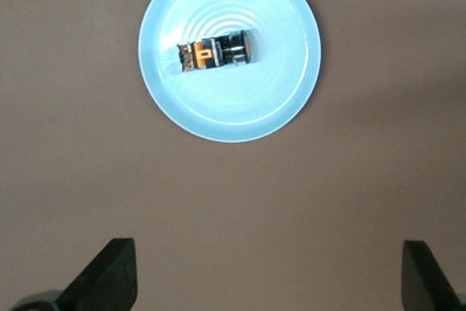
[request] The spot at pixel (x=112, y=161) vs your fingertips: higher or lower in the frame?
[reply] In the frame, the spot at pixel (x=112, y=161) appears higher than the fingertips.
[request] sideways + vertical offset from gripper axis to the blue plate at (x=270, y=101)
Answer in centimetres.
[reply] It's 1.9 centimetres to the left and 2.8 centimetres up.
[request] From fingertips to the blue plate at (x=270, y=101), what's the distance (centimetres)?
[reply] It measures 31.3 centimetres.
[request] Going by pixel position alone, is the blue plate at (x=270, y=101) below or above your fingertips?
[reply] In the 2D image, the blue plate at (x=270, y=101) is above the fingertips.
